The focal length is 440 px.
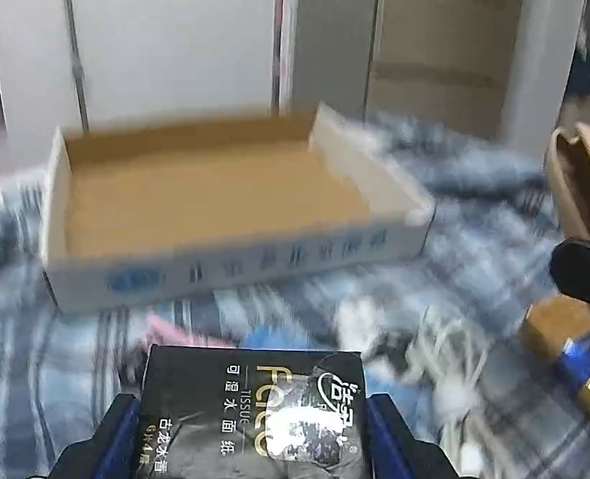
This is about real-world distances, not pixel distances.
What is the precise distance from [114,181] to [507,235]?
33.8 centimetres

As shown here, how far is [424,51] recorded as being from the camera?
1049mm

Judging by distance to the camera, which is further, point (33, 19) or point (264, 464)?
point (33, 19)

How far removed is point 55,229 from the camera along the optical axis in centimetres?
24.0

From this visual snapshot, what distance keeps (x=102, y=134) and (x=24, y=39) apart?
1047 millimetres

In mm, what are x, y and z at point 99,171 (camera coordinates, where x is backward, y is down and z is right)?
(-356, -63, -169)

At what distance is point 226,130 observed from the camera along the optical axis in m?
0.389

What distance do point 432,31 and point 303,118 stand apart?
0.830 meters

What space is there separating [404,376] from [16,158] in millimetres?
1406

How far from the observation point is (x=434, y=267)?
0.969ft

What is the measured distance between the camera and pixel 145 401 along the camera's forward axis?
0.344 feet

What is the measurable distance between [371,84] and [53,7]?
36.38 inches

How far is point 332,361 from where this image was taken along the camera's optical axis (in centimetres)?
12.1

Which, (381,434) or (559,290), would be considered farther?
(559,290)

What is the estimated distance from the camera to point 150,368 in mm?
114

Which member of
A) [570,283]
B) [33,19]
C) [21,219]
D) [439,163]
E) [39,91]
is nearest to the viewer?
[570,283]

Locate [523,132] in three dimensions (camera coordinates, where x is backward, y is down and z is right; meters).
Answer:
(-1.485, -0.423, 0.872)

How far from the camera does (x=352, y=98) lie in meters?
1.160

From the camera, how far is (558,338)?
0.733ft

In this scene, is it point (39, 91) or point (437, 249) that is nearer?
point (437, 249)

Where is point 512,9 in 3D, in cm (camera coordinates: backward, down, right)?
(-107.4, -69.9, 66.1)

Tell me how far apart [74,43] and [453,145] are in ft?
3.814

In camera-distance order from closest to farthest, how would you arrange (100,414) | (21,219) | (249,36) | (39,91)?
(100,414) → (21,219) → (39,91) → (249,36)
